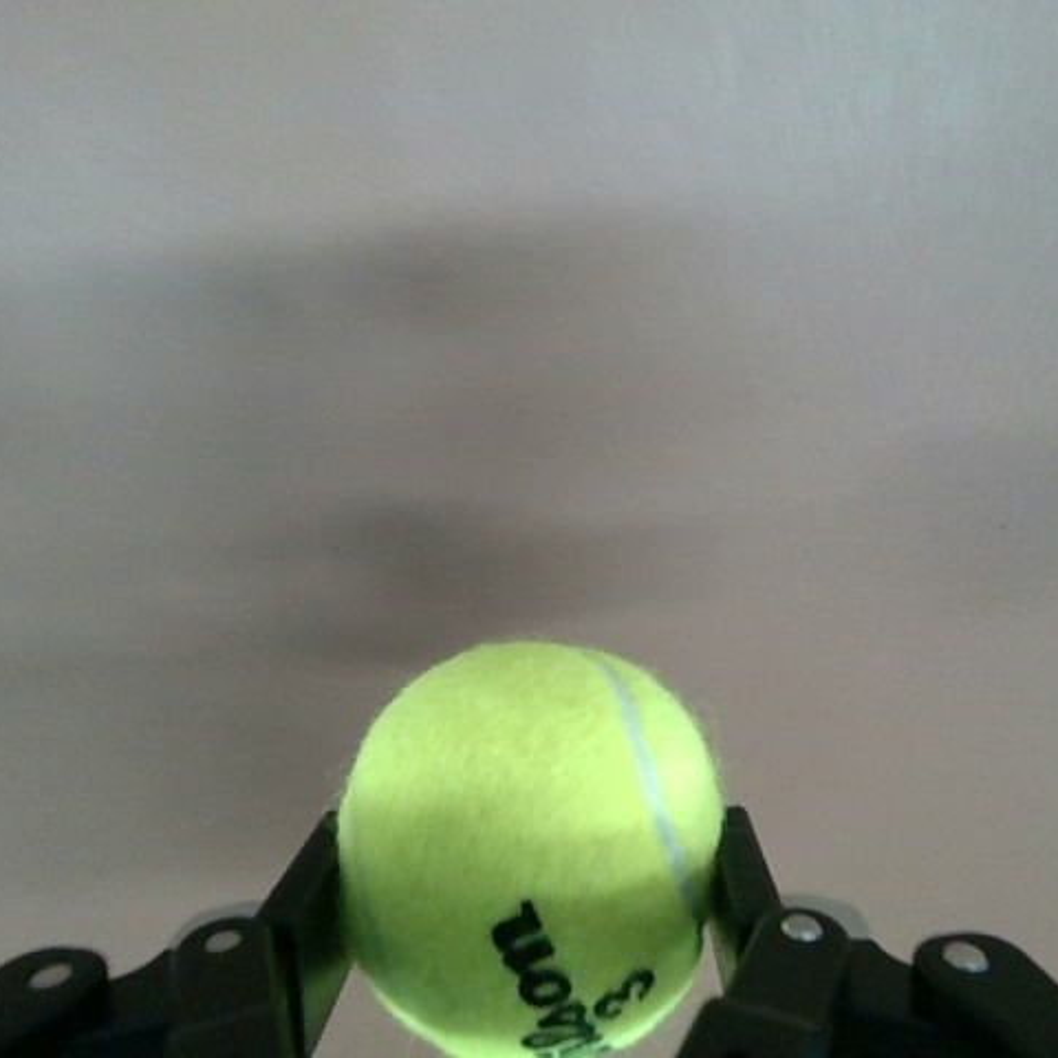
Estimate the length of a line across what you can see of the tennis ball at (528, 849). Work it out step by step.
Physical span ≈ 5.9 cm
Opposite edges: (340, 849), (715, 849)
Span in pixels = 715 - 340 = 375 px
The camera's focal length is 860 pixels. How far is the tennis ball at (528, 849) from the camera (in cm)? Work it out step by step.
Depth = focal length × physical span / span in pixels = 860 × 5.9 / 375 = 13.5 cm
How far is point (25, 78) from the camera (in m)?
0.251
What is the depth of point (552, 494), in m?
0.297
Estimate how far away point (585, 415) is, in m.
0.285
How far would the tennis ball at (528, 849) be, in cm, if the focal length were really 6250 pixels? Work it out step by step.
Depth = focal length × physical span / span in pixels = 6250 × 5.9 / 375 = 98.3 cm
